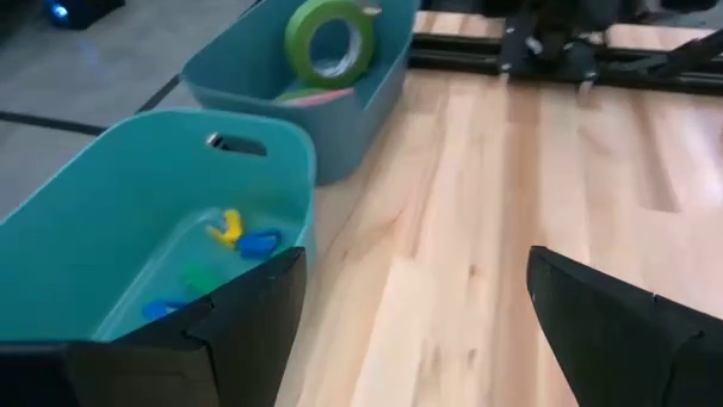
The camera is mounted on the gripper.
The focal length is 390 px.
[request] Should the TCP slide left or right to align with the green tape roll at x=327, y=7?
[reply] Left.
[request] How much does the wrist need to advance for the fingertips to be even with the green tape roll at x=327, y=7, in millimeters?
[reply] ~414 mm.
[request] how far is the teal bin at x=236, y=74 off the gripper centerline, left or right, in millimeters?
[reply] Left: 184 mm.
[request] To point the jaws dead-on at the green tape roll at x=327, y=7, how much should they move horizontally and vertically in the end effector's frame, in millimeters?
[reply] Left: 80 mm; up: 110 mm.
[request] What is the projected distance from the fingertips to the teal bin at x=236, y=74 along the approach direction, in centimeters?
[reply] ~37.3 cm.
